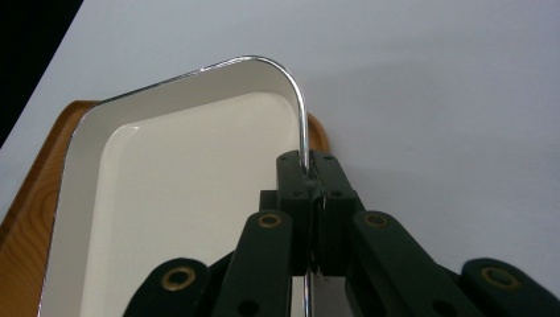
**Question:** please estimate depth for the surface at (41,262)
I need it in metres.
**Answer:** 0.282

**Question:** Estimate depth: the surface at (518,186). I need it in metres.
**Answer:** 0.120

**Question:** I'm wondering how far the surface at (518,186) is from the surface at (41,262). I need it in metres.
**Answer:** 0.383

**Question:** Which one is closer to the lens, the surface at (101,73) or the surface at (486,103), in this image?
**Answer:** surface at (486,103)

